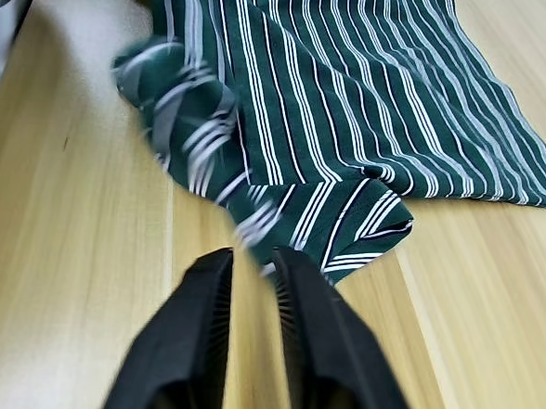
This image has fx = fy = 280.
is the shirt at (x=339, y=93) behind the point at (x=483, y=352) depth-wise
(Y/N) Y
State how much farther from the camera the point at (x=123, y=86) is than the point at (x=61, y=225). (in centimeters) ~3.9 cm
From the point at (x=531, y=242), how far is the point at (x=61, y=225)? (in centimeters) ~32.5 cm
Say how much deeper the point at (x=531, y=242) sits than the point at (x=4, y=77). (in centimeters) ~5.7 cm
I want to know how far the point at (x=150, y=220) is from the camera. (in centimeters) ~15.3 cm
